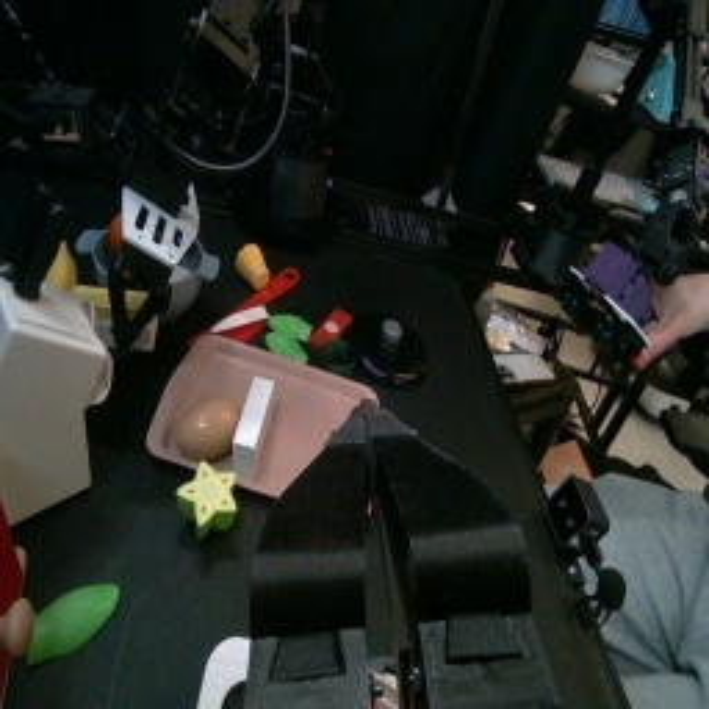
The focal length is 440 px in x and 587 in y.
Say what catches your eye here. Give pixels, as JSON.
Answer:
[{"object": "pink plate", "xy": [311, 416]}, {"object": "yellow star", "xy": [203, 494]}]

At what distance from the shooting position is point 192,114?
31.5 centimetres
